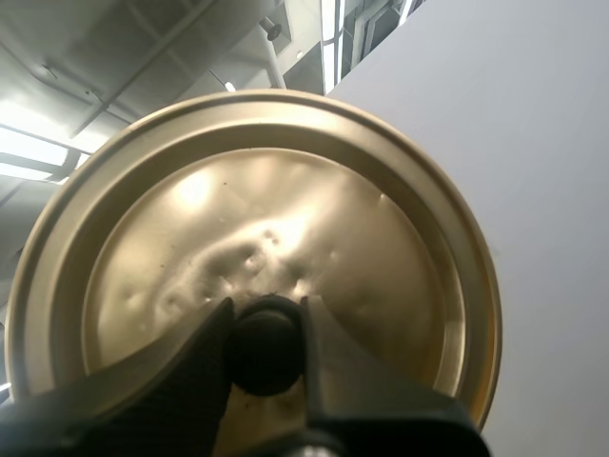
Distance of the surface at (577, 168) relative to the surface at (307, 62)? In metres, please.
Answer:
Straight line: 2.682 m.
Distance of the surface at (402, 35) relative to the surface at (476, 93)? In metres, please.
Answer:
Straight line: 0.109 m.
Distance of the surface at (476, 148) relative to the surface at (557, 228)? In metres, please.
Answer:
Straight line: 0.131 m.
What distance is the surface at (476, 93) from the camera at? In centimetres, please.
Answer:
About 42.7 cm from the camera.
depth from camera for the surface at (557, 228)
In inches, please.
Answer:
The surface at (557, 228) sits about 16.6 in away.
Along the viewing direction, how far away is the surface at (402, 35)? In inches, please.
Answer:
Maybe 17.0 in.
